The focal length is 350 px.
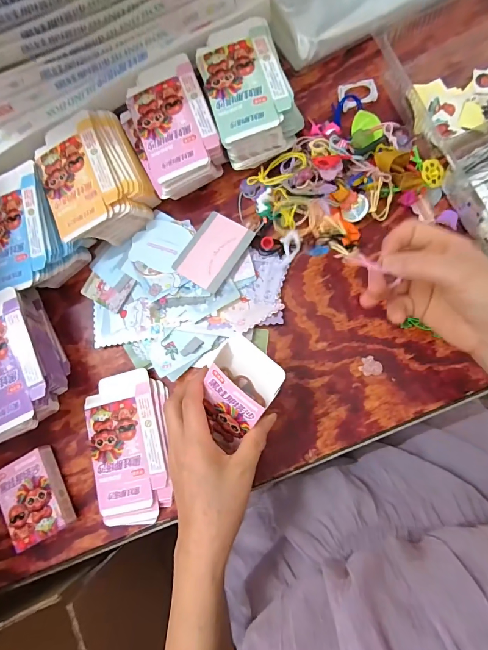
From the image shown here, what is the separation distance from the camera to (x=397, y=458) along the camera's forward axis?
38.3 cm

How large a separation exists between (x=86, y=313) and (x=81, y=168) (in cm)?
16.9

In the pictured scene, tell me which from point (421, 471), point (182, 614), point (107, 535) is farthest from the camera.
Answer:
point (107, 535)

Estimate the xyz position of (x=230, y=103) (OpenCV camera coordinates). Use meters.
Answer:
(-0.015, -0.246, 0.387)

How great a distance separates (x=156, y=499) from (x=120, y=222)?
316mm

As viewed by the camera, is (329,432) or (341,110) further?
(341,110)

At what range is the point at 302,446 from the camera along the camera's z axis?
383 millimetres

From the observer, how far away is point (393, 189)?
0.399 metres

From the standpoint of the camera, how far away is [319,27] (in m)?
0.418

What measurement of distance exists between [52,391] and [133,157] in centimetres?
29.4

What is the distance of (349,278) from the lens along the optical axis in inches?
15.65

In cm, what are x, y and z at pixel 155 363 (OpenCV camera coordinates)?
(-10.3, 4.5, 40.8)

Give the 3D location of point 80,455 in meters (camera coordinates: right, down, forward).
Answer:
(-0.194, 0.156, 0.416)

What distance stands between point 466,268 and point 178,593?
1.162 feet

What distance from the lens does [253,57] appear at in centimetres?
39.3

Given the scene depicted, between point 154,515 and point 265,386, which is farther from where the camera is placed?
point 154,515

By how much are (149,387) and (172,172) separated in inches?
9.67

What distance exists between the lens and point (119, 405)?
0.404 metres

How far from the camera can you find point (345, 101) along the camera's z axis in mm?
423

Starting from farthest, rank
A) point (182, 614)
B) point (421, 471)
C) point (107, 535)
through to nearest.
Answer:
point (107, 535)
point (421, 471)
point (182, 614)

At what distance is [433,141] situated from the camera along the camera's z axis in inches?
15.76

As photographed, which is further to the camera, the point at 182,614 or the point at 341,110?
the point at 341,110

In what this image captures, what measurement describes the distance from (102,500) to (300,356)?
0.276 metres
